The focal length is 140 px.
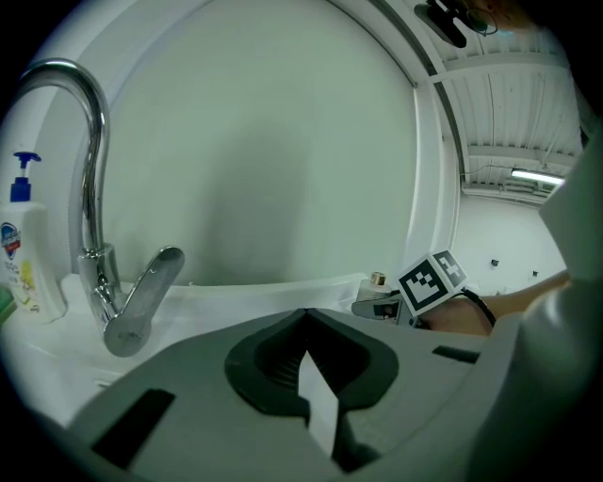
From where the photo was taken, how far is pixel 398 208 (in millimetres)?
763

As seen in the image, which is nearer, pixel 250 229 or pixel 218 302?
pixel 218 302

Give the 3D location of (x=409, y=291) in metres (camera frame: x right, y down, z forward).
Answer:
(0.154, 0.073, 0.170)

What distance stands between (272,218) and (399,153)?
2.854 ft

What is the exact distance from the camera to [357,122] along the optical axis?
456mm

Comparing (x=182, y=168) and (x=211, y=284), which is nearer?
(x=182, y=168)

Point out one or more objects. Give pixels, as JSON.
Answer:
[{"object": "soap dispenser", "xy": [23, 253]}]

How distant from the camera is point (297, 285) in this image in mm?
277

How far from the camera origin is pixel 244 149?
28.7 centimetres

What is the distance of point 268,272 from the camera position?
37.7 cm

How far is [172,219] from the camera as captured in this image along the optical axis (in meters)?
0.237

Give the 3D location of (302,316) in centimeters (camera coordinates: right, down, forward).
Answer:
(0.0, 5.5, 9.6)

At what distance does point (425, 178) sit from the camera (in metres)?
0.863

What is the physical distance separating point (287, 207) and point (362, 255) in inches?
16.51

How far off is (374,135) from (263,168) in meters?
0.563

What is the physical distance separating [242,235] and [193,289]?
172mm

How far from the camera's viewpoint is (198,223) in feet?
0.878

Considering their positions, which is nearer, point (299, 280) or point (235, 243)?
point (235, 243)
